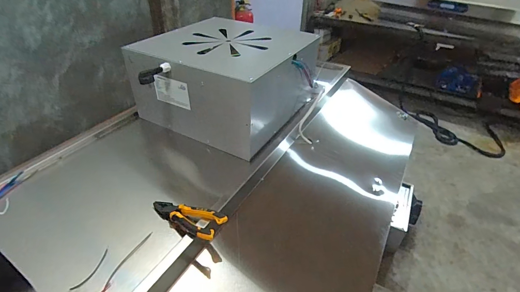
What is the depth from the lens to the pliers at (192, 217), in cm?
57.7
